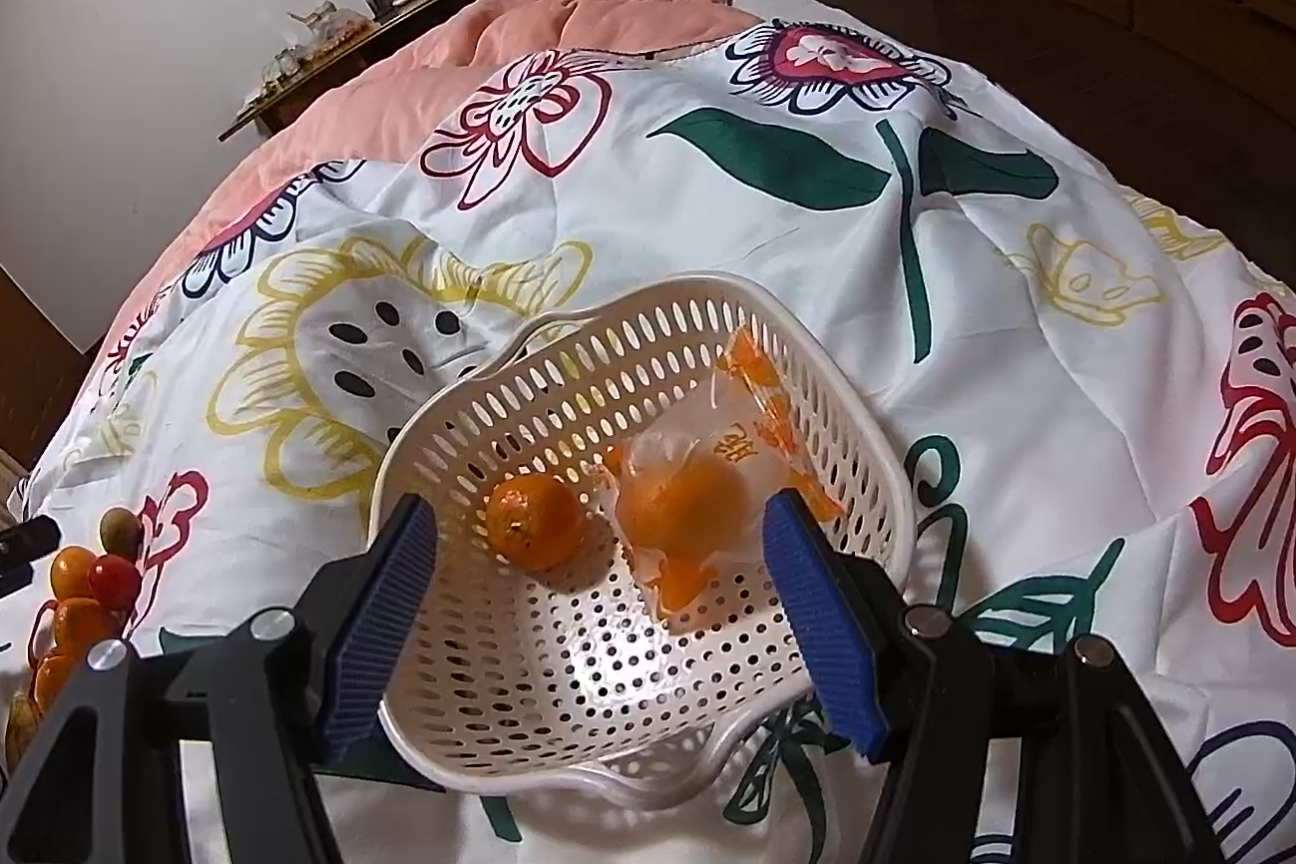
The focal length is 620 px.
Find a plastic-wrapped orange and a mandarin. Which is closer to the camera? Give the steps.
Plastic-wrapped orange: pixel (685, 513), depth ~ 19.5 cm
Mandarin: pixel (536, 508), depth ~ 23.6 cm
Compare the depths: 19.5 < 23.6
Closer: plastic-wrapped orange
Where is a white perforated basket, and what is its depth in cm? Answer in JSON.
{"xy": [506, 722], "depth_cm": 18.4}
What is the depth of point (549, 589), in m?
0.239
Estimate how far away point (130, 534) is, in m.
0.235
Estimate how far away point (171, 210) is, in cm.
269.2
